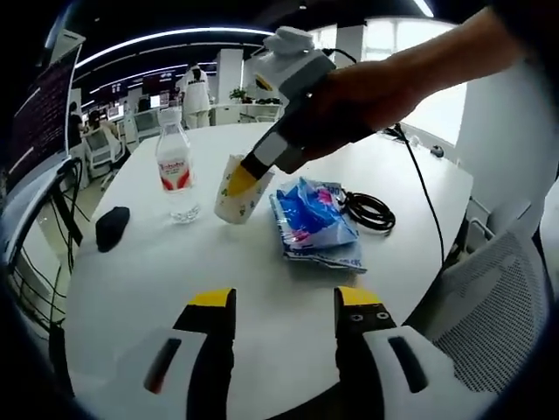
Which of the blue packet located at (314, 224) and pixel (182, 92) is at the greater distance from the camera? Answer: It's pixel (182, 92).
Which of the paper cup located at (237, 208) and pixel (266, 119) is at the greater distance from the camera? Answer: It's pixel (266, 119).
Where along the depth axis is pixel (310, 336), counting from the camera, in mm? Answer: I'd estimate 150 mm.
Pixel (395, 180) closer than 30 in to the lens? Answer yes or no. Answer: Yes.
